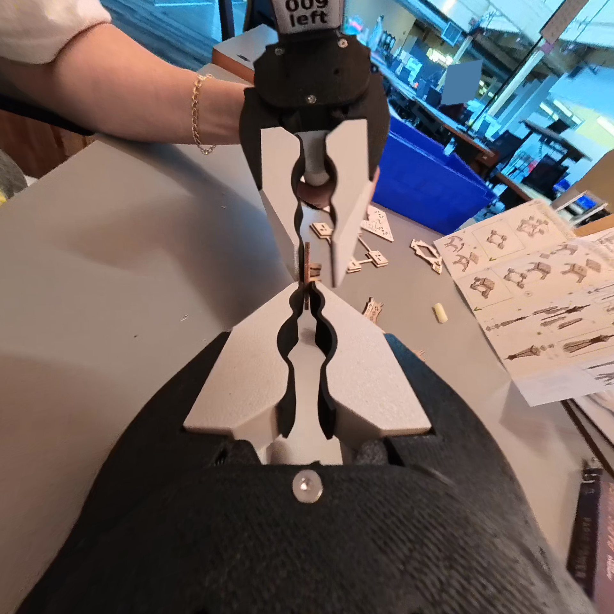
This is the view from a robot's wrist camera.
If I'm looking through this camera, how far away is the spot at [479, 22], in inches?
186.4 in.

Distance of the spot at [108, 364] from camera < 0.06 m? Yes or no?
No.

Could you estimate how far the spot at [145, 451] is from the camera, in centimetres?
5.9 cm.

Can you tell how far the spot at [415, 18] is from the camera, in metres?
4.763 m.

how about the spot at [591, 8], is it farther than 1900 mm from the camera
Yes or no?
Yes.

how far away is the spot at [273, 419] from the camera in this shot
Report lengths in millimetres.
69 mm.

